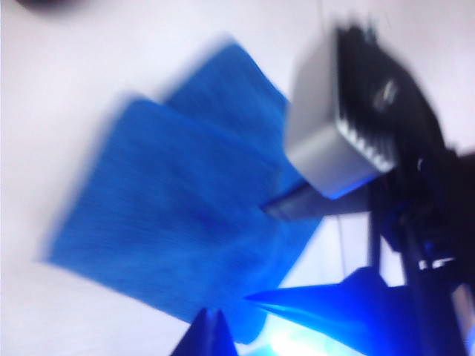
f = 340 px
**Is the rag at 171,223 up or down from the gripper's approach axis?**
down

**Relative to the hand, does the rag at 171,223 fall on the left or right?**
left

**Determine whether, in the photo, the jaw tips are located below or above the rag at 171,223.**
below

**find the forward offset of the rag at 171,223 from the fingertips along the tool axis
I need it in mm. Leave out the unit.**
113

